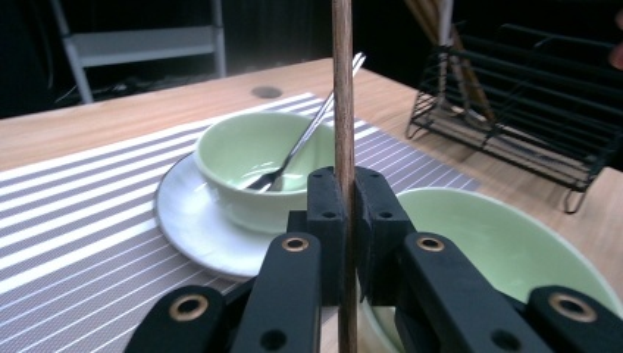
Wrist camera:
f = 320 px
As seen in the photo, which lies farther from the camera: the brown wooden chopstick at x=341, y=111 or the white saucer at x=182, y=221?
the white saucer

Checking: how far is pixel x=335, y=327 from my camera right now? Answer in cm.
21cm

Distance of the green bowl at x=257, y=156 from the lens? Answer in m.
0.30m

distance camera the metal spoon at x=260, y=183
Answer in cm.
27cm

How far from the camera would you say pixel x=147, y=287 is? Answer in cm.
22cm

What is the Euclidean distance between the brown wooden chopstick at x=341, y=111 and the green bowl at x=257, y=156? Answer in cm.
22cm

